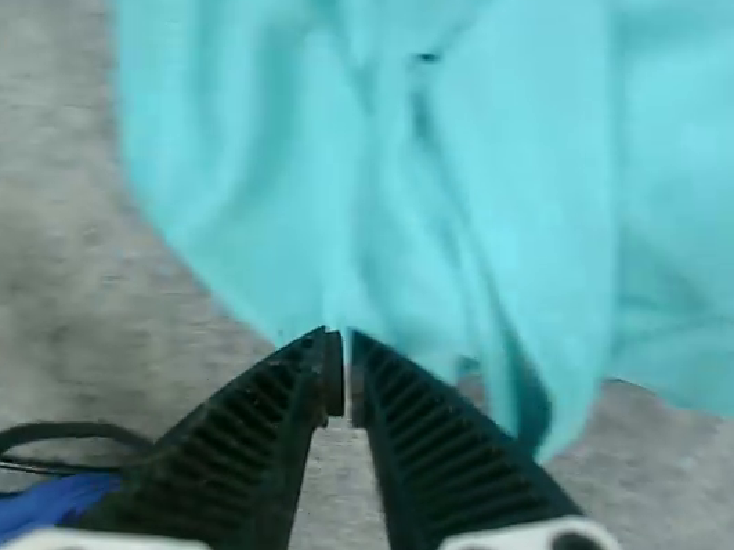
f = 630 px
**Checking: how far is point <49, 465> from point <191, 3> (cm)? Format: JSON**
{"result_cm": 16.4}

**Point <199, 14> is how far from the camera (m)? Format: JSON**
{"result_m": 0.144}

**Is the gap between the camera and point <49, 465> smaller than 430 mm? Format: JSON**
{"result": true}

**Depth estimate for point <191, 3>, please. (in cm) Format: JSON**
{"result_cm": 14.3}

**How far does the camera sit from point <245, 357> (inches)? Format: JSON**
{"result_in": 7.8}

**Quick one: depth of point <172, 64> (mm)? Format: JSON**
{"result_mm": 148}

